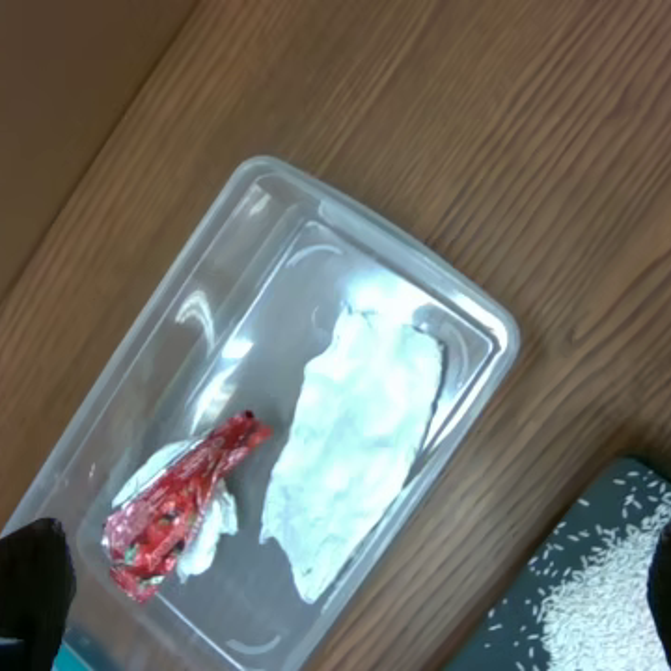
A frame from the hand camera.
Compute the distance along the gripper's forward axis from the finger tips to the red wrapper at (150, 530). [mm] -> 236
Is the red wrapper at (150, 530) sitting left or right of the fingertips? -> left
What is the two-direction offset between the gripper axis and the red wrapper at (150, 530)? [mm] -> left: 139, down: 213
